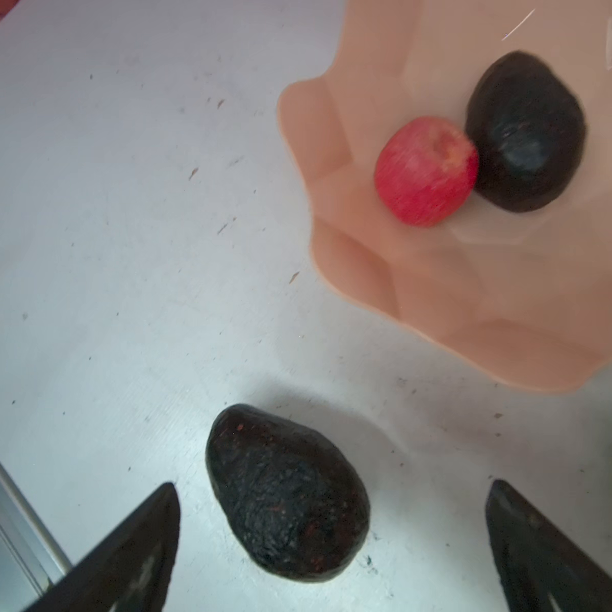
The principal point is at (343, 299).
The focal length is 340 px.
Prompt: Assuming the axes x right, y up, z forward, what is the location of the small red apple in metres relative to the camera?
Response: [0.051, 0.069, 0.182]

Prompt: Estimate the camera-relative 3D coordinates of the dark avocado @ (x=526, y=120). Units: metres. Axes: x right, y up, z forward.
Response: [0.103, 0.091, 0.181]

